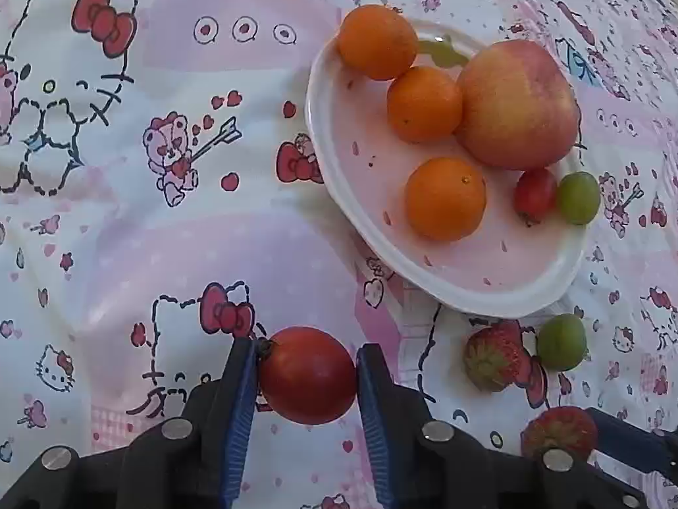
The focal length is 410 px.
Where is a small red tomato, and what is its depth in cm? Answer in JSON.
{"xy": [307, 384], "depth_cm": 11.1}
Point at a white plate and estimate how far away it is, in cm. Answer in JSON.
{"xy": [435, 284], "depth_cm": 17.7}
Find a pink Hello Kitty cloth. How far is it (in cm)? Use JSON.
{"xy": [40, 224], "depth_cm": 14.8}
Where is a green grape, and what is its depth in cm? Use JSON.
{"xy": [561, 341], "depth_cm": 18.9}
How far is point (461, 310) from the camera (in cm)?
17.3
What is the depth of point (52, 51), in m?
0.17
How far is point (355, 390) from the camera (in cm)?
11.7
